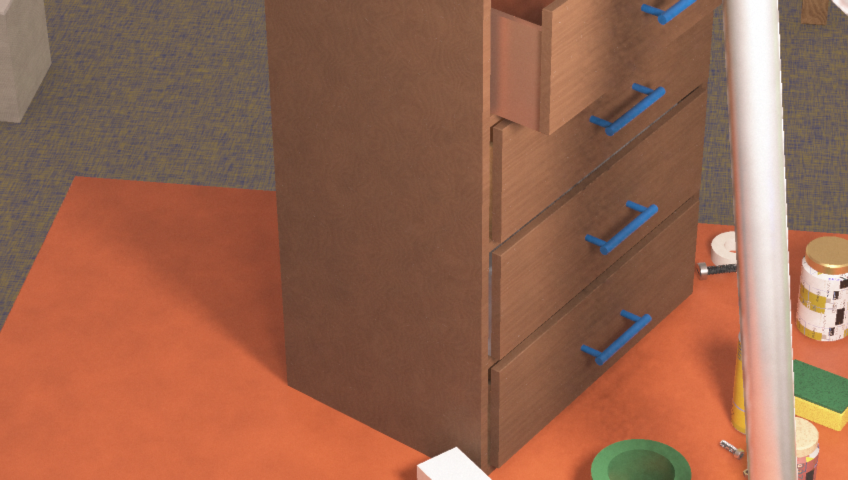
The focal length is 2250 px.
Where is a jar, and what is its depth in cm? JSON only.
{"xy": [824, 290], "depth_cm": 273.5}
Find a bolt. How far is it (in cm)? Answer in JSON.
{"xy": [713, 270], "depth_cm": 288.6}
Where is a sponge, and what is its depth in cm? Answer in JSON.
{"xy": [820, 395], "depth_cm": 265.2}
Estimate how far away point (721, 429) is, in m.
2.656
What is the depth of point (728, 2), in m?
2.022
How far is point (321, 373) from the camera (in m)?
2.675
